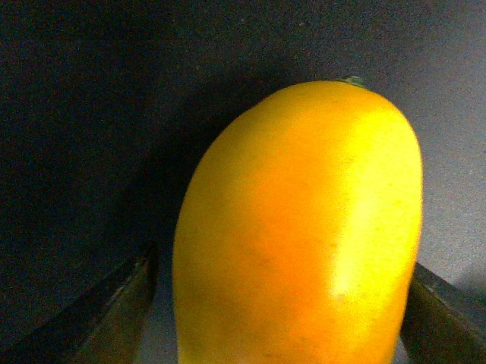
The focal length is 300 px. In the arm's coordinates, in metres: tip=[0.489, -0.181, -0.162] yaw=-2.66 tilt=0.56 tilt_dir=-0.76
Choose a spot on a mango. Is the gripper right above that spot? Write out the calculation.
Mango: pixel (304, 220)
Spot straight below the gripper: (266, 253)
Offset right in the image ≈ 0.012 m
Offset up in the image ≈ 0.015 m
Image right, in the arm's axes = (cos(yaw), sin(yaw)) = (cos(-2.66), sin(-2.66)) = (-0.886, -0.463)
Image up, in the arm's axes = (-sin(yaw), cos(yaw)) = (0.463, -0.886)
Move = offset right · image right + offset up · image up = 0.012 · (-0.886, -0.463) + 0.015 · (0.463, -0.886) = (-0.004, -0.019) m
New position = tip + move = (0.489, -0.181) + (-0.004, -0.019) = (0.485, -0.200) m
Length of the move = √((-0.004)² + (-0.019)²) = 0.019 m
Lined up (within 0.02 m)? 0.019 < 0.02, so yes
